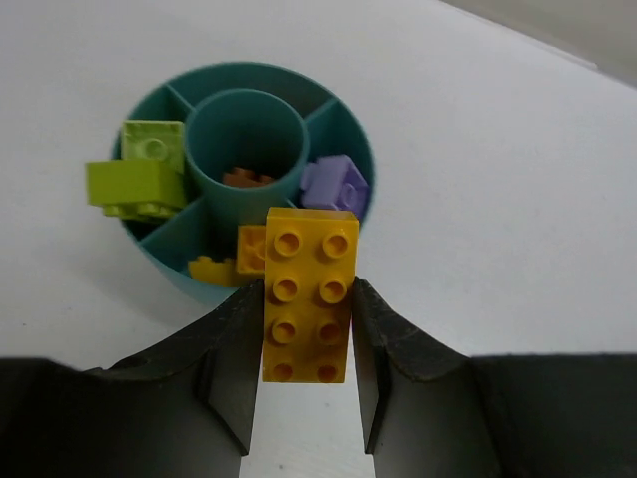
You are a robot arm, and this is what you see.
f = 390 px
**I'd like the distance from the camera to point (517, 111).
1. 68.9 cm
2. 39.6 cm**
2

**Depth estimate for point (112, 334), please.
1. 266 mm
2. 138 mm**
1

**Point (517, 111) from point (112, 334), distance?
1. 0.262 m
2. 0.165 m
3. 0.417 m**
3

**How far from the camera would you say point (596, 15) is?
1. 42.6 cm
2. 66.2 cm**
1

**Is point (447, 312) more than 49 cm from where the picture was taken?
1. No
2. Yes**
1

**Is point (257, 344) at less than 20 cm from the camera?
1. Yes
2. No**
1

